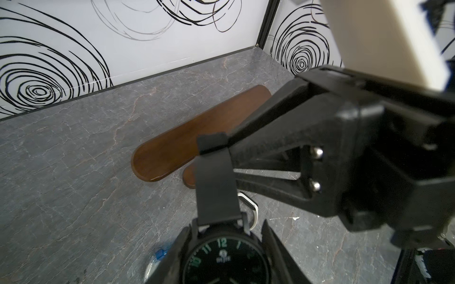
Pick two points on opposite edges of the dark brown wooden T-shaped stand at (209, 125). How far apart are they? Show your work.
Actual span ≈ 24.5 cm
Opposite edges: (133, 172), (268, 89)
Apparent span = √((268 - 133)² + (172 - 89)²) = 158 px
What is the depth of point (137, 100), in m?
0.424
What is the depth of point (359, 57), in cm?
8.2
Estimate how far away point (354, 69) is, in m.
0.092
